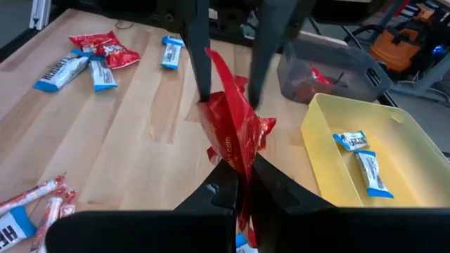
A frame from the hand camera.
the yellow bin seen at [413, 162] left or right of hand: right
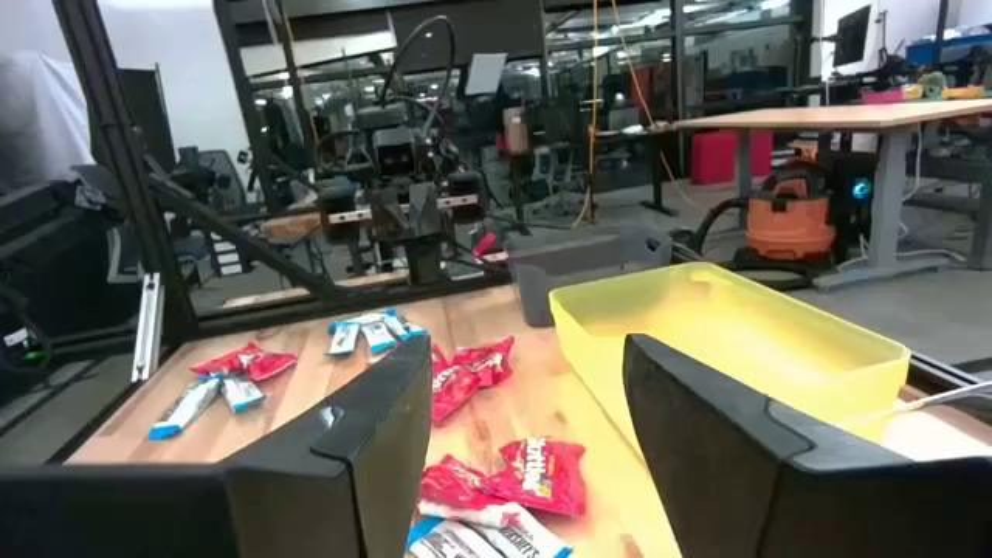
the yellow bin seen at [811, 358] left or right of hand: right
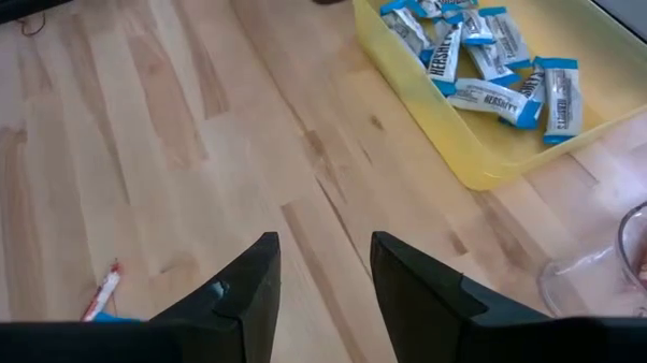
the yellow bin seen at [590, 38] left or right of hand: right
